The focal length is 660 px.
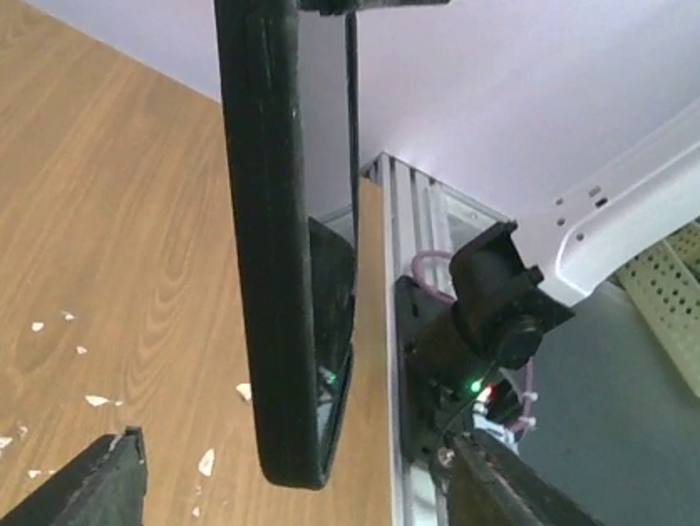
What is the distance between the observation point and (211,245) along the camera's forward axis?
1.778ft

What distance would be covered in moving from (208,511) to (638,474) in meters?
0.463

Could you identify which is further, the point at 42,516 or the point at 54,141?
the point at 54,141

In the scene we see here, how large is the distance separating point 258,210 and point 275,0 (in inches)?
1.23

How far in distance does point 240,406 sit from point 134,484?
37.2 centimetres

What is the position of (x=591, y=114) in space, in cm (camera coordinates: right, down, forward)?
(27.5, -17.0, 77.1)

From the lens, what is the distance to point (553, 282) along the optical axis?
0.472 m

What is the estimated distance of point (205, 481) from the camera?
0.406 m

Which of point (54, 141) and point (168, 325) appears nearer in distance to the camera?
point (168, 325)

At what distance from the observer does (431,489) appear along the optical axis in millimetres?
509

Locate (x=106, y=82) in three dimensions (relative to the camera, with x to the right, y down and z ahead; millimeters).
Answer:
(-232, -171, 600)

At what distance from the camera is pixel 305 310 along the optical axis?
109 mm

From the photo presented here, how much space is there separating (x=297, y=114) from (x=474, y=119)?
28.00 inches

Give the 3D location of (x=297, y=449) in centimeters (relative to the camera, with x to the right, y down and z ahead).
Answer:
(-1.0, 3.4, 11.9)

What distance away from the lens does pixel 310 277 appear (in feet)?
0.362

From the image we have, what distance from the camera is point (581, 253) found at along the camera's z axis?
463 mm

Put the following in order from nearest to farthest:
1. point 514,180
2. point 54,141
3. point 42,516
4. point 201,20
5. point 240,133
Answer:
1. point 42,516
2. point 240,133
3. point 54,141
4. point 201,20
5. point 514,180

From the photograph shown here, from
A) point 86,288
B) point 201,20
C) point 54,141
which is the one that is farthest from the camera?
point 201,20

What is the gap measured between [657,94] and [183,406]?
62.1 cm

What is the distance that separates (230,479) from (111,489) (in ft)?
1.170

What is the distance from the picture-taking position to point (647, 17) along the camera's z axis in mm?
691

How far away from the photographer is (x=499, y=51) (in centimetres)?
71.6

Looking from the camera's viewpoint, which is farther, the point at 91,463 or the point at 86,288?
the point at 86,288
